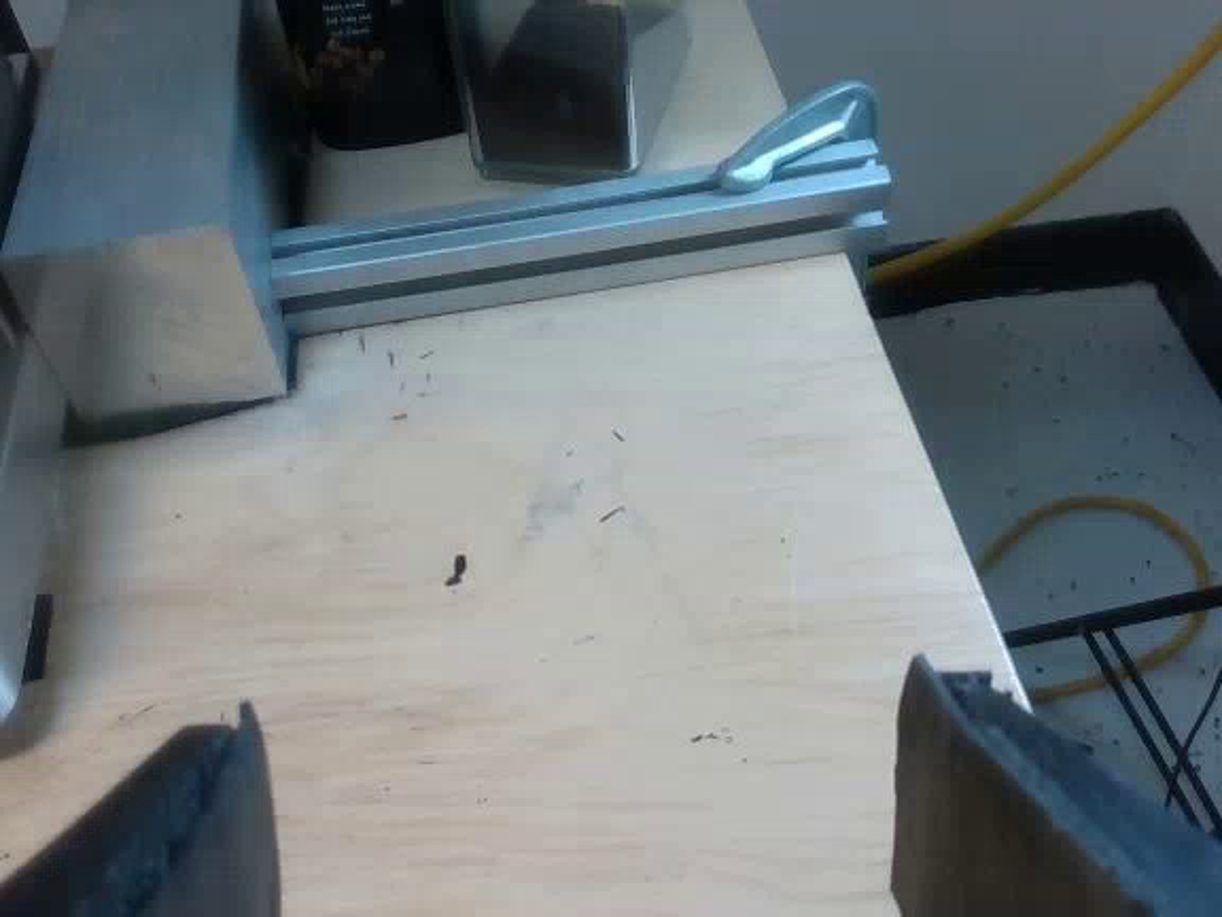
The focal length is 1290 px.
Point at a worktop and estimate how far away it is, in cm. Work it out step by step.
Pixel: (565, 552)
Endpoints: (54, 637), (996, 637)
Size in pixels = 996 - 54 = 942 px
Real size ~ 30.5 cm
Depth = focal length * real size / size in pixels = 1290 * 30.5 / 942 = 41.8 cm
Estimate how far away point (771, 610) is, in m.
0.411
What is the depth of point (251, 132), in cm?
49.7
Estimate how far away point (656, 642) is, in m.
0.408
